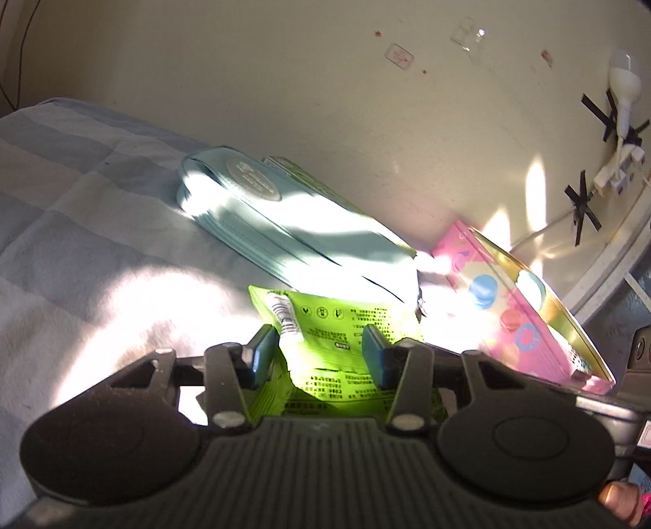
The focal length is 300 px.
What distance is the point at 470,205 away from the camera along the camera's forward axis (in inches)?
17.45

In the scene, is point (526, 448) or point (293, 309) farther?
point (293, 309)

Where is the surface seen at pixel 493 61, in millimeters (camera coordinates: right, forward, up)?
(242, 298, 277)

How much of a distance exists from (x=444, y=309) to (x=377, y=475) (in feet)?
0.973

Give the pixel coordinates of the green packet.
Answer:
(346, 346)

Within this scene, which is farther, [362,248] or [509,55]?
[509,55]

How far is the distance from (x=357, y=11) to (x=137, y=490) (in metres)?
0.412

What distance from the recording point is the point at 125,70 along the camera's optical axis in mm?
268

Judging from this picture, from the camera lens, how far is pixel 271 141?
361 millimetres

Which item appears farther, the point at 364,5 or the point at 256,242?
the point at 364,5

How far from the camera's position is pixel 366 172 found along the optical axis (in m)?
0.400

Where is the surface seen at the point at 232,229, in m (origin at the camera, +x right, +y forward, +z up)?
(-0.059, 0.203, 0.023)

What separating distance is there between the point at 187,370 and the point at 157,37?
37.9 cm

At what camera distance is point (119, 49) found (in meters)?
0.247

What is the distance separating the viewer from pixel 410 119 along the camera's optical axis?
35.6 cm

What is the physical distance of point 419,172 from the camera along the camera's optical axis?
40.4 centimetres

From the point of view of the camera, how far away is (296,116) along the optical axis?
0.344 metres

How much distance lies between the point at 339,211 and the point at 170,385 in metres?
0.221
